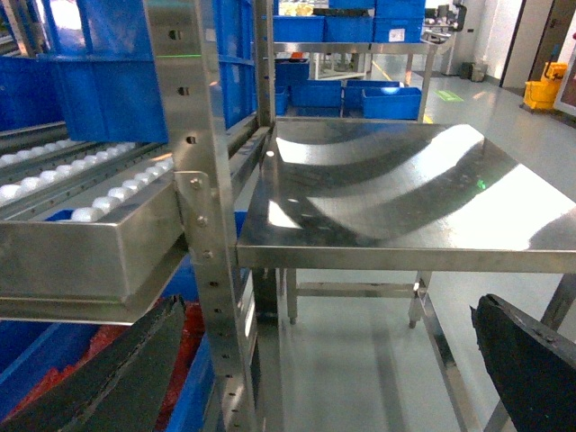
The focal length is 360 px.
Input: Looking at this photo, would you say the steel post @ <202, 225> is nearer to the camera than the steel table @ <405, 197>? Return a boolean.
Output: true
